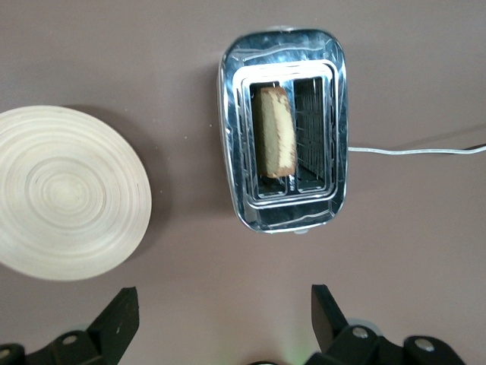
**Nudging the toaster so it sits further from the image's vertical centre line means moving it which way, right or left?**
right

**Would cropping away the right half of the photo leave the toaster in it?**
no

